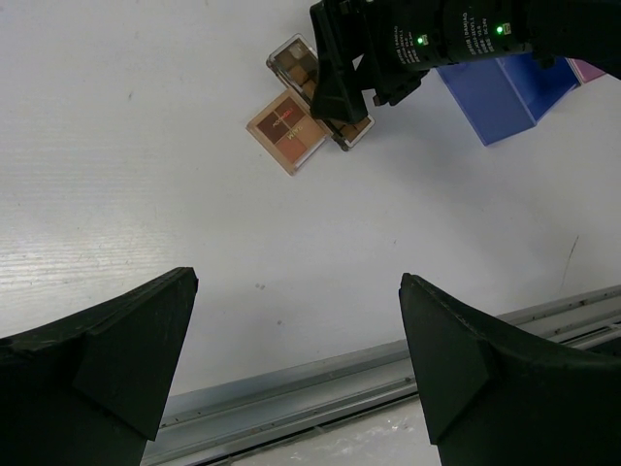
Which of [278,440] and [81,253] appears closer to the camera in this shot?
[81,253]

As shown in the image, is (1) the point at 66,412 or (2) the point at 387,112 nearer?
(1) the point at 66,412

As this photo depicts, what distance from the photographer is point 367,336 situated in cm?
40.7

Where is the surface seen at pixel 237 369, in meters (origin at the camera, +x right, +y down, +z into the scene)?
(-0.068, 0.123, 0.352)

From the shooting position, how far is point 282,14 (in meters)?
0.412

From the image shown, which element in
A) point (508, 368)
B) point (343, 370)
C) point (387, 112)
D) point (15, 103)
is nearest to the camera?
point (508, 368)

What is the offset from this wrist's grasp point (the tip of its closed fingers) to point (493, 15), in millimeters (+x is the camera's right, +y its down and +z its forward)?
(122, -157, 89)

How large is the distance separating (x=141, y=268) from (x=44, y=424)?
0.917ft

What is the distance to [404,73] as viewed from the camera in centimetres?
32.7

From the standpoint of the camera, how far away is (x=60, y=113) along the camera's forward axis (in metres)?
0.318

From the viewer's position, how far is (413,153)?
459 millimetres

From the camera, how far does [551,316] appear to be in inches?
20.64

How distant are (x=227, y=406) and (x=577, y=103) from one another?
0.673m

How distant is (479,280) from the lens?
0.478m

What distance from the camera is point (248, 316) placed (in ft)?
1.182

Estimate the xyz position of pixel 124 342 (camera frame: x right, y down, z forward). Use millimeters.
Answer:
(-47, 26, 95)

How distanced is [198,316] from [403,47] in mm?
283

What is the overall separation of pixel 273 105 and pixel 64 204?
0.212 m

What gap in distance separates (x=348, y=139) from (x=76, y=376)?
0.376 meters

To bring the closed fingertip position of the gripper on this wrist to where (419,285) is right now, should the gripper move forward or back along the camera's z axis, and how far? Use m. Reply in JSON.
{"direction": "back", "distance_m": 0.025}

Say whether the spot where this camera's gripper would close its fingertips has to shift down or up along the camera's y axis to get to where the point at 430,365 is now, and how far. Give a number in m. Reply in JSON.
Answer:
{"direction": "down", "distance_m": 0.021}

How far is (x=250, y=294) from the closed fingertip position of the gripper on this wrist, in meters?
0.223

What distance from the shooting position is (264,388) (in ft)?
1.185

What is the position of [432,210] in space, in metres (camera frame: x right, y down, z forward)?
(0.147, -0.032, 0.460)

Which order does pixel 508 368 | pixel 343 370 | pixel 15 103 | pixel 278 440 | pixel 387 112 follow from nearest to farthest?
pixel 508 368 → pixel 15 103 → pixel 278 440 → pixel 343 370 → pixel 387 112

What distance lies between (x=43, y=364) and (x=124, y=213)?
289 millimetres
